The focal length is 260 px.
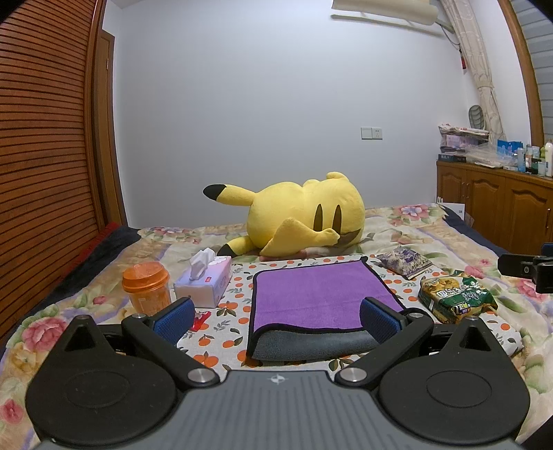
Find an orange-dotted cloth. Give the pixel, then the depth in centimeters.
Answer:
(235, 305), 50.8 centimeters

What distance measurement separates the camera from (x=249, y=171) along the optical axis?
5.780 feet

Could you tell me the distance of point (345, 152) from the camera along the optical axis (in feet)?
5.682

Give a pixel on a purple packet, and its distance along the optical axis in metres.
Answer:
(404, 261), 0.576 metres

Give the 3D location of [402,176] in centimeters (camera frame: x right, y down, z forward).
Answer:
(94.6, -49.0, 178.2)

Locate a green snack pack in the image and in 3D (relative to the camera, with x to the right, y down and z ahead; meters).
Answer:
(456,298), at (0.322, 0.106, 0.377)

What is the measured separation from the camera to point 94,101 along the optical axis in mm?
700

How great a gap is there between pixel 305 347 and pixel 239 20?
209.6cm

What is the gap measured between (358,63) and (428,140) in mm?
802

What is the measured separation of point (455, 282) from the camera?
42.9 cm

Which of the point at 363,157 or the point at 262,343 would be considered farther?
the point at 363,157

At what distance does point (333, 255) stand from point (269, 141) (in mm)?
1180

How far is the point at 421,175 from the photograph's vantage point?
177.6 centimetres

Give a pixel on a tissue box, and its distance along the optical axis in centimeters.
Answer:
[206, 280], 49.9 centimeters

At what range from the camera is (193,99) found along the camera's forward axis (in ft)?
5.174

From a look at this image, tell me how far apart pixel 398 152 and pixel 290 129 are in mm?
835

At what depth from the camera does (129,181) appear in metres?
1.743

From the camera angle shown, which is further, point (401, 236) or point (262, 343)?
point (401, 236)

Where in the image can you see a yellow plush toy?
(304, 215)

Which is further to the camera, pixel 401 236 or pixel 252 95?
pixel 252 95

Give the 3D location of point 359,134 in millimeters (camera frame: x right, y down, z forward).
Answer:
(584, -758, 1690)

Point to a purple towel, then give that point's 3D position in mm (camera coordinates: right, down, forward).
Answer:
[321, 294], at (88, 113, 519)

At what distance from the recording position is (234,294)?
1.809 feet
